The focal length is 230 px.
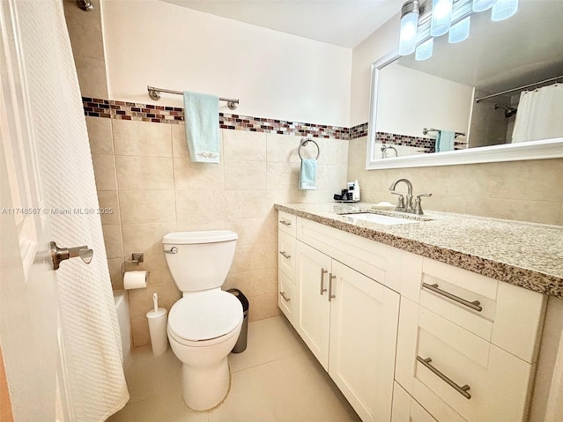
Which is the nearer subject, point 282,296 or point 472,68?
point 472,68

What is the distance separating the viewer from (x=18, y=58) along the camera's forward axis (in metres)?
0.35

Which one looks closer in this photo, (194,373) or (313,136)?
(194,373)

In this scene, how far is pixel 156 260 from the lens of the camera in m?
1.45

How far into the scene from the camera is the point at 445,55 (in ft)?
4.05

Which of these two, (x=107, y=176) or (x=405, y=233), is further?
(x=107, y=176)

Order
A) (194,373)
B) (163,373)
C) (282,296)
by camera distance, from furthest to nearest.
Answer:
(282,296), (163,373), (194,373)

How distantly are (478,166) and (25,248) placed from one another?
1526 mm

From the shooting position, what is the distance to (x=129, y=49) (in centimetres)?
129

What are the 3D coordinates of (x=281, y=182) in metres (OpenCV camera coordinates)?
(0.00, -0.21, 1.69)

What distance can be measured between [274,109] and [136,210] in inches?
44.8

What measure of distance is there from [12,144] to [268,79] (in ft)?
5.17

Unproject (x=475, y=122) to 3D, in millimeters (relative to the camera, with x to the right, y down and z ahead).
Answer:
(942, -429, 1094)

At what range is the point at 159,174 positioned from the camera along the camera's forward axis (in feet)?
4.59

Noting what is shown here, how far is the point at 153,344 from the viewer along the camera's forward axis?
1.40 m

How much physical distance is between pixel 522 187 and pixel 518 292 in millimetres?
764

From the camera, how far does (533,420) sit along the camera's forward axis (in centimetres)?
45

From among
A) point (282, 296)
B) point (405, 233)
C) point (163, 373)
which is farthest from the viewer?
point (282, 296)

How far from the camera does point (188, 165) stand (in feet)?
4.76

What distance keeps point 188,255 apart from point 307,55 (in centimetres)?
165

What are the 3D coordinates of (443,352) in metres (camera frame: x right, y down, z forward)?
(0.43, 0.38, 0.60)

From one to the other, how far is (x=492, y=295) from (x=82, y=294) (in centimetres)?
119

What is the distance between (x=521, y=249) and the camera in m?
0.57
